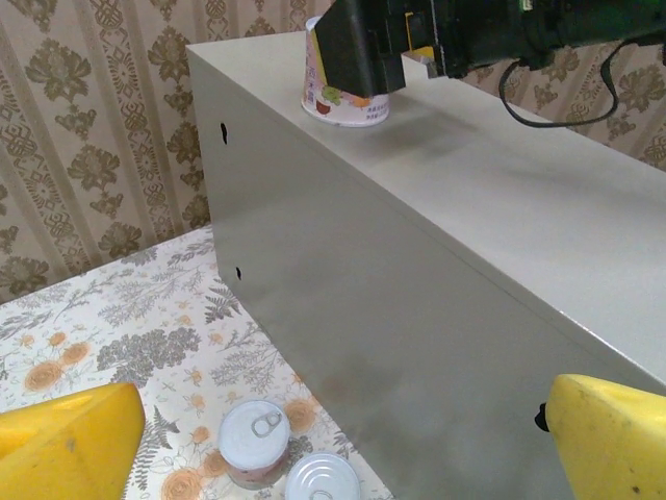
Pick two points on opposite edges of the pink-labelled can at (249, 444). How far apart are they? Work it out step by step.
Actual span ≈ 7.0 cm
Edge pixels: (219, 444), (287, 444)
Apparent span = 287 - 219 = 68 px
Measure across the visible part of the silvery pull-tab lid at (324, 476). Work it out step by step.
Actual span ≈ 6.7 cm
Edge pixels: (288, 476), (356, 476)
Apparent span = 356 - 288 = 68 px
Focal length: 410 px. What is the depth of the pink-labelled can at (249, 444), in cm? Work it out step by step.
Depth = focal length × actual span / apparent span = 410 × 7.0 / 68 = 42.2 cm
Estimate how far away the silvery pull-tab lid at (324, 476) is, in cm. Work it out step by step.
Depth = focal length × actual span / apparent span = 410 × 6.7 / 68 = 40.4 cm
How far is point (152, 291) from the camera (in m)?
0.624
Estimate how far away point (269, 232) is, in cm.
43.0
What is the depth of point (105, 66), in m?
0.515
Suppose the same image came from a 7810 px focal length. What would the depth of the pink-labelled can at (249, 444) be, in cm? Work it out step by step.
Depth = focal length × actual span / apparent span = 7810 × 7.0 / 68 = 804.0 cm
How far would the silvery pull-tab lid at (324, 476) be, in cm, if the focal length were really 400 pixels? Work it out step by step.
Depth = focal length × actual span / apparent span = 400 × 6.7 / 68 = 39.4 cm
